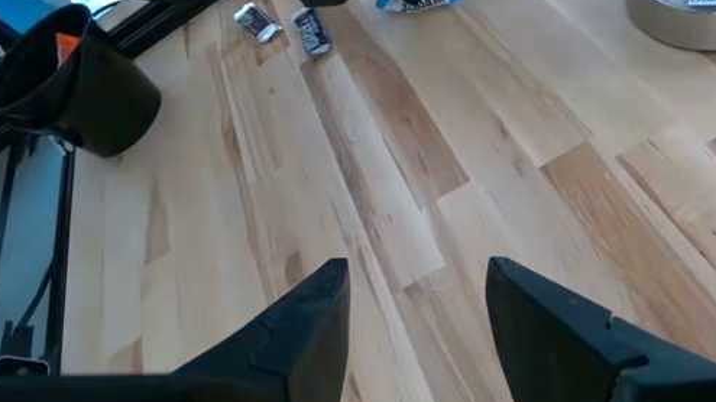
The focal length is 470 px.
How far is point (424, 284) from me, looking through this camera? Point (424, 284) has a depth from the camera of 32cm.
please estimate depth for point (612, 94) The picture puts point (612, 94) at a depth of 32cm.
Is point (365, 78) less than 80cm out from the lens? Yes or no? yes
